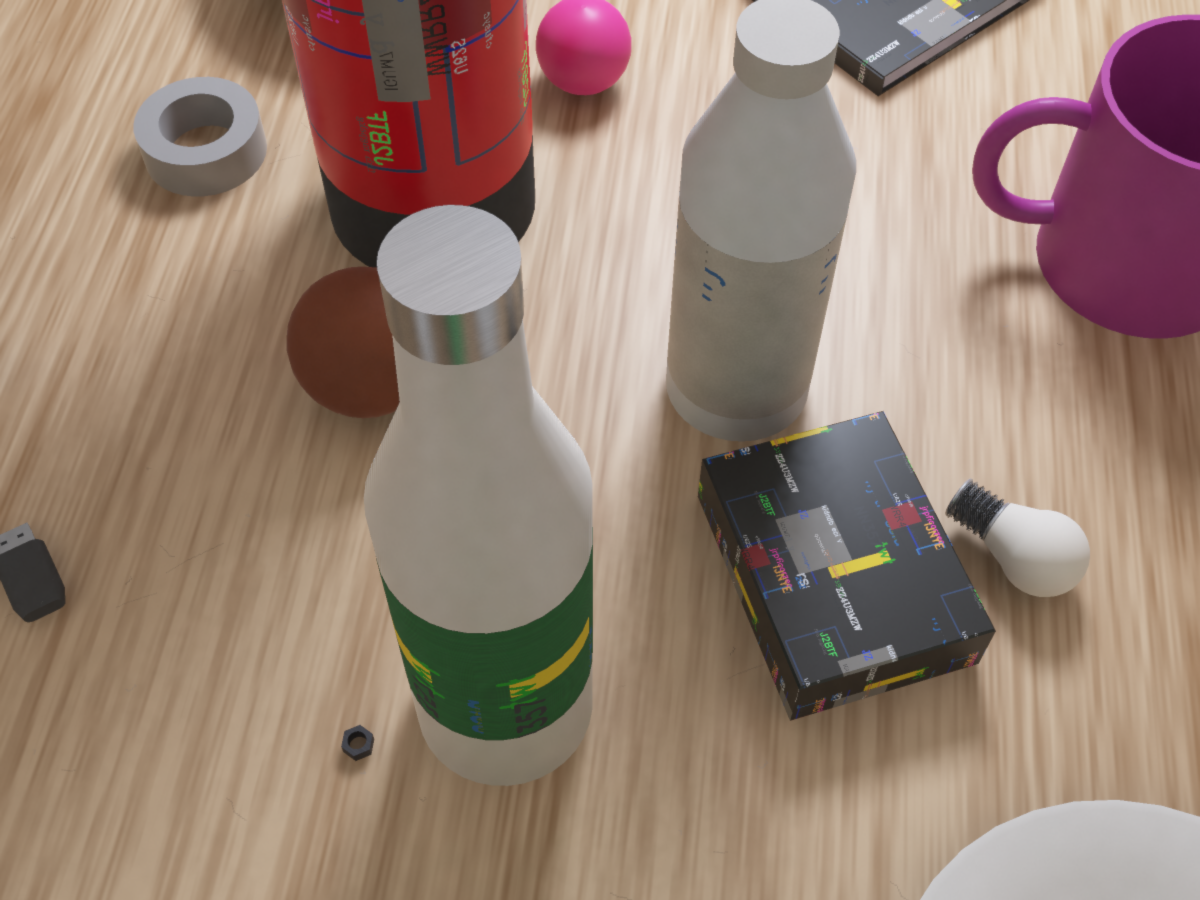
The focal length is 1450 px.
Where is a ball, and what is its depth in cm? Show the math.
Pixel: (345, 345)
Edge pixels: (324, 276), (355, 417)
Span in pixels = √((355 - 324)² + (417 - 276)²) = 144 px
Actual span ≈ 5.3 cm
Depth = focal length × actual span / span in pixels = 1450 × 5.3 / 144 = 53.4 cm
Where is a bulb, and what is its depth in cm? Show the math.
Pixel: (1024, 540)
Edge pixels: (955, 494), (1081, 578)
Span in pixels = √((1081 - 955)² + (578 - 494)²) = 151 px
Actual span ≈ 5.2 cm
Depth = focal length × actual span / span in pixels = 1450 × 5.2 / 151 = 49.9 cm
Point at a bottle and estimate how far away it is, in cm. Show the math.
Pixel: (480, 509)
Edge pixels: (364, 495), (592, 495)
Span in pixels = 592 - 364 = 228 px
Actual span ≈ 5.8 cm
Depth = focal length × actual span / span in pixels = 1450 × 5.8 / 228 = 36.9 cm
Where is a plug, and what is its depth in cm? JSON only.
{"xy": [29, 574], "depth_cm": 51.2}
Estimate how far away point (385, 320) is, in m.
0.518
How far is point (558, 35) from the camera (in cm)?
62.4
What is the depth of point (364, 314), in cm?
51.6
